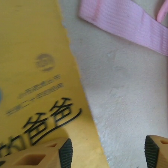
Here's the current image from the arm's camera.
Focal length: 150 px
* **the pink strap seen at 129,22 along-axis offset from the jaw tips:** 6 centimeters.
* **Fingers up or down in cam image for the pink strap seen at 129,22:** Up.
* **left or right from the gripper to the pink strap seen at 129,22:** Right.
